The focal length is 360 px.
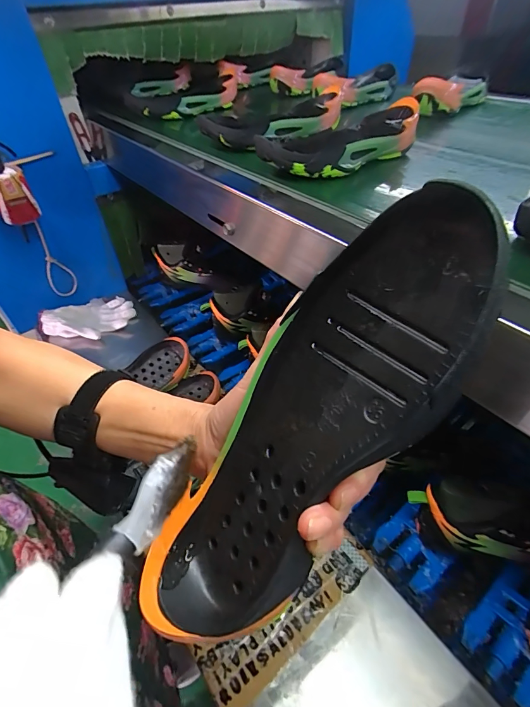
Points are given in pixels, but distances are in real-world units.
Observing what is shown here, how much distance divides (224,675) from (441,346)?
455 millimetres

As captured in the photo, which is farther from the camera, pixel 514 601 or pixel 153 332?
pixel 153 332

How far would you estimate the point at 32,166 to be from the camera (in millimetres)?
708

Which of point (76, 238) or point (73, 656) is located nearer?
point (73, 656)

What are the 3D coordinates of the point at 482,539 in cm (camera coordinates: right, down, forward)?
(27.9, 23.8, 46.7)

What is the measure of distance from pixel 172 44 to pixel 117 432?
885 millimetres

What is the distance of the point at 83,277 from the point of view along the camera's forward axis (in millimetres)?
883

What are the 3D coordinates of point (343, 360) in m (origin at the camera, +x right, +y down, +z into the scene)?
(0.043, 0.004, 0.201)

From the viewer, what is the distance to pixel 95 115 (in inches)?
29.04

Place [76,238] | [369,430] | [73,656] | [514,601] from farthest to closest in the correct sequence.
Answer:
[76,238] → [514,601] → [369,430] → [73,656]

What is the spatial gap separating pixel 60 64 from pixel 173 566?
881 mm

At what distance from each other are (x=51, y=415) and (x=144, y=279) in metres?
0.847

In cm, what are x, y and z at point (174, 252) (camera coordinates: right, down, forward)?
(-23.5, -26.1, 94.5)

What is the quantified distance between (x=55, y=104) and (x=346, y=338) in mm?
802

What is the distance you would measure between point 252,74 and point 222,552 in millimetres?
1041

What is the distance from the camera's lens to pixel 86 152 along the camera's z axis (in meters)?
0.779

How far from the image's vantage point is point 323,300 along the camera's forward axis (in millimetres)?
208

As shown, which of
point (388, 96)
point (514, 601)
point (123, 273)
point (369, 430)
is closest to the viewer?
point (369, 430)

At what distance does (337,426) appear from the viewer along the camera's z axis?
0.626 ft

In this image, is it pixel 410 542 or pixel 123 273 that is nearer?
pixel 410 542

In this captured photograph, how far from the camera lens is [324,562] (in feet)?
1.597

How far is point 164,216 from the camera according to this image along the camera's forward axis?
0.941m

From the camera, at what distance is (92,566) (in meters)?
0.137
